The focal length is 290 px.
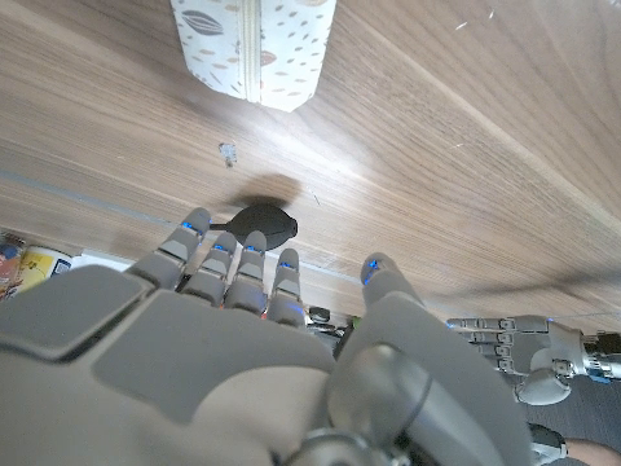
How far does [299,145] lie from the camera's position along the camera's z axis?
0.26 m

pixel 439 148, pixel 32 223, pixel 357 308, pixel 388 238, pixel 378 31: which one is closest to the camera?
pixel 378 31

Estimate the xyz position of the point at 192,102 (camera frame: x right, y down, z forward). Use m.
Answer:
(-0.094, -0.095, 0.226)

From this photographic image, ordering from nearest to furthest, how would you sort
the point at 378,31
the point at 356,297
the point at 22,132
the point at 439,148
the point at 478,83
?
the point at 378,31 < the point at 478,83 < the point at 439,148 < the point at 22,132 < the point at 356,297

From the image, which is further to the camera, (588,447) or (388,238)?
(588,447)

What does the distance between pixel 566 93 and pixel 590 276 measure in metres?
0.37

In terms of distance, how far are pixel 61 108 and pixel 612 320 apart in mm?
955

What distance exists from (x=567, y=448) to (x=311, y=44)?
1718 millimetres

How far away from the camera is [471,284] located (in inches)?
20.30

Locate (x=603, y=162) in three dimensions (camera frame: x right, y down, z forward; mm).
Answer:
(233, -52, 239)

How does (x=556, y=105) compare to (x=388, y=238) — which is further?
(x=388, y=238)

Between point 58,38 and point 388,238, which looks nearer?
point 58,38

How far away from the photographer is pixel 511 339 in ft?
1.67

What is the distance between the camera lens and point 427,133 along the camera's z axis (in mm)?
231

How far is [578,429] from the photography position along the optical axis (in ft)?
5.10

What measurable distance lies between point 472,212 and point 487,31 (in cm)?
19.3

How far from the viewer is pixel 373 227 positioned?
1.220ft

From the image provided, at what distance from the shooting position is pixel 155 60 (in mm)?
196

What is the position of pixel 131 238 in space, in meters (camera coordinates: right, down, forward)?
(-0.321, 0.010, 0.500)

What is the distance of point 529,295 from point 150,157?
64.1 cm

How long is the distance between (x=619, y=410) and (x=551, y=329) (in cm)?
164.0

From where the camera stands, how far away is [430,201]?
308mm

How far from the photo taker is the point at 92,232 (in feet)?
1.61
